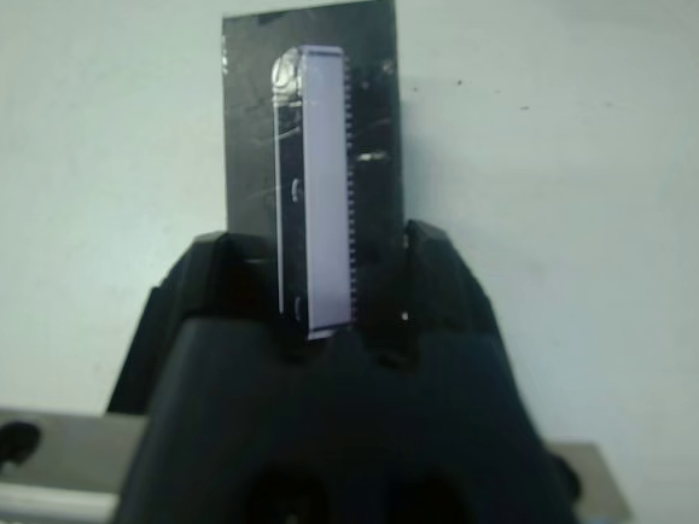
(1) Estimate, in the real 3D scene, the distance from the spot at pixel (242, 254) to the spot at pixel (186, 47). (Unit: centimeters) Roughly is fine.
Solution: 16cm.
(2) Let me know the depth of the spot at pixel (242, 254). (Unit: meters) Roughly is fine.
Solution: 0.10m.
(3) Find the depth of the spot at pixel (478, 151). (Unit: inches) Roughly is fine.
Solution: 6in.
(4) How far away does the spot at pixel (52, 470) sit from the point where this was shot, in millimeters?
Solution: 44mm.
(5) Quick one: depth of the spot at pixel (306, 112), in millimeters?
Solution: 97mm.
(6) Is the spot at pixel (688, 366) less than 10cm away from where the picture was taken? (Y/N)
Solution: N.
